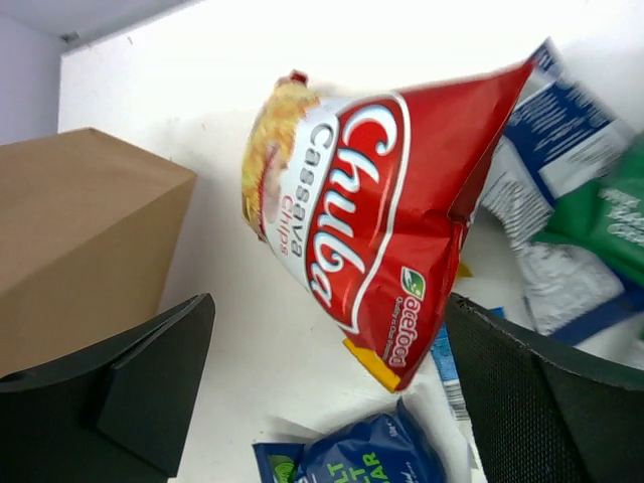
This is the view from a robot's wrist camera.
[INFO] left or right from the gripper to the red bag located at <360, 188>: Right
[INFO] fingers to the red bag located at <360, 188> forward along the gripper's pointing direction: 7.4cm
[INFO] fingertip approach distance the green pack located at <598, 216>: 5.3cm
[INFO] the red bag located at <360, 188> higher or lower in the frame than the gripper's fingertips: Higher
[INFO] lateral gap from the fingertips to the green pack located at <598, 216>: 13.3cm right
